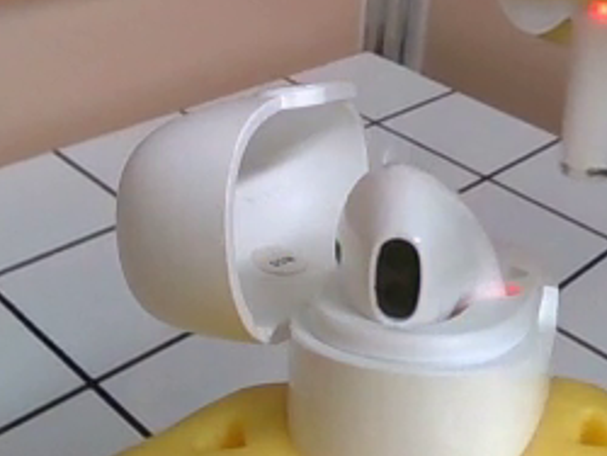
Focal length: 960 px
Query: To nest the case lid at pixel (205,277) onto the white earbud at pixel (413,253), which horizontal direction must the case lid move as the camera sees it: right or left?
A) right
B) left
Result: A) right
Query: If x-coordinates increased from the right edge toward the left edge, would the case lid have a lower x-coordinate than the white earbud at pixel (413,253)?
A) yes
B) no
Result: B) no
